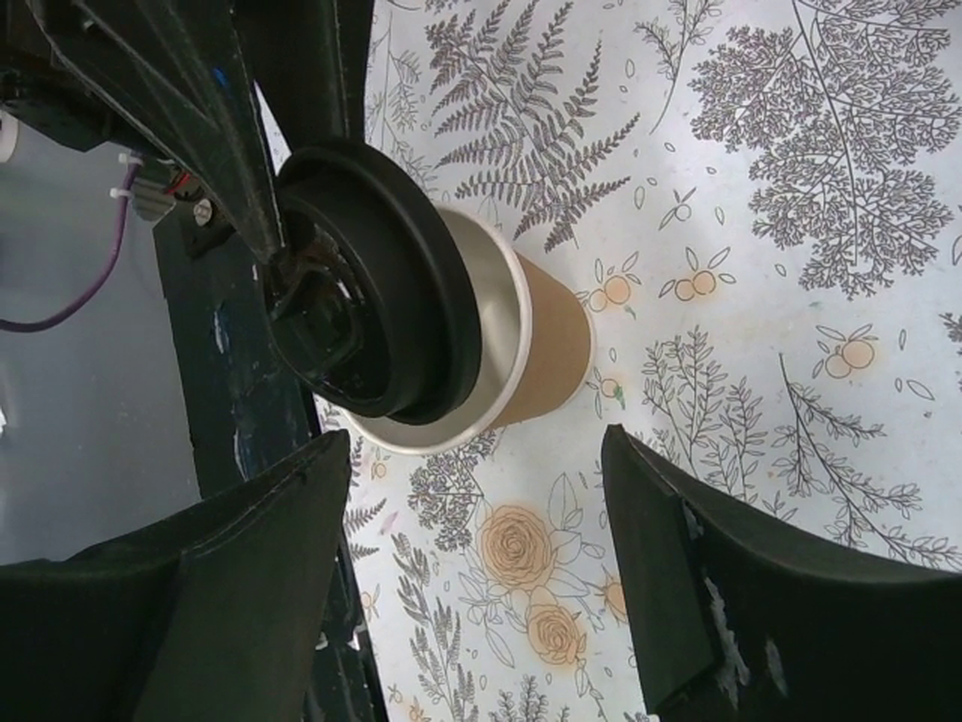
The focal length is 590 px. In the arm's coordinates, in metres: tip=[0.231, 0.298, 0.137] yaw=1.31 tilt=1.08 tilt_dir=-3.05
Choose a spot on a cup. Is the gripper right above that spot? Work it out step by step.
Cup: pixel (535, 327)
Spot straight below the gripper: (633, 438)
Offset right in the image ≈ -0.003 m
Offset up in the image ≈ 0.036 m
Image right, in the arm's axes = (cos(yaw), sin(yaw)) = (cos(1.31), sin(1.31)) = (0.258, 0.966)
Image up, in the arm's axes = (-sin(yaw), cos(yaw)) = (-0.966, 0.258)
Move = offset right × image right + offset up × image up = -0.003 × (0.258, 0.966) + 0.036 × (-0.966, 0.258) = (-0.036, 0.006) m
New position = tip + move = (0.231, 0.298) + (-0.036, 0.006) = (0.195, 0.304) m
Length of the move = √((-0.036)² + 0.006²) = 0.036 m
Lined up (within 0.02 m)? 0.036 ≥ 0.02, so no
